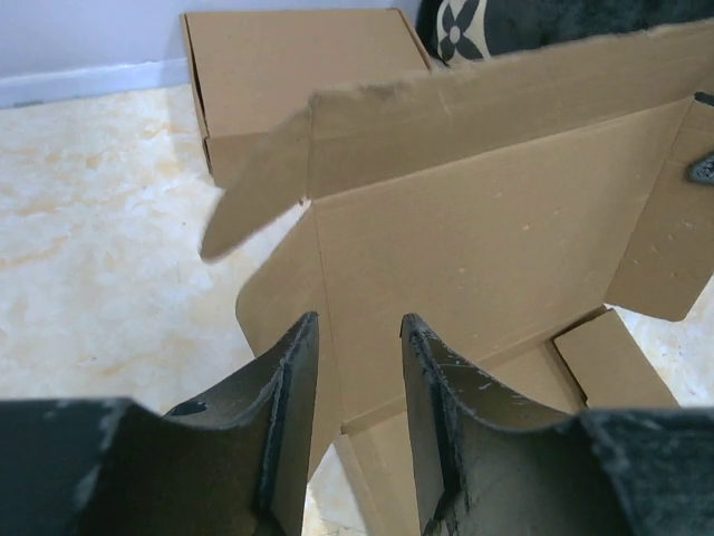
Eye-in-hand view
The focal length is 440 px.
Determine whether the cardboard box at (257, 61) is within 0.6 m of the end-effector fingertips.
yes
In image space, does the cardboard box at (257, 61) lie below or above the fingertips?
above
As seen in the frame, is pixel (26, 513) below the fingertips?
yes
